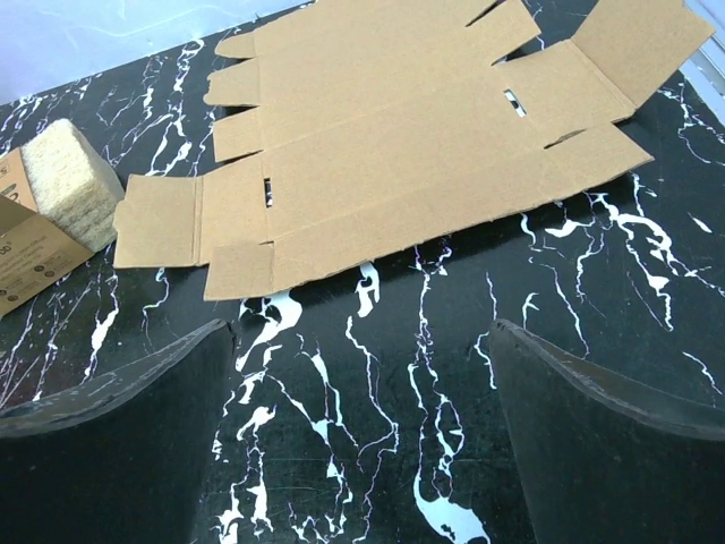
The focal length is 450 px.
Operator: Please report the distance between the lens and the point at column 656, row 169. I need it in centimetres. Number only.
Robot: 23.7
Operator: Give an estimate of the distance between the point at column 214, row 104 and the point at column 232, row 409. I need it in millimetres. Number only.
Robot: 257
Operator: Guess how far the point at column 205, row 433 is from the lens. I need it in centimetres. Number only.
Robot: 12.3
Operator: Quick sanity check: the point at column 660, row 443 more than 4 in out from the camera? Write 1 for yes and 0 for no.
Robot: 0
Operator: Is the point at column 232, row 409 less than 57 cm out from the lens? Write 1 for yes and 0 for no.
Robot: 1
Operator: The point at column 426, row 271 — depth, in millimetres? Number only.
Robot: 243
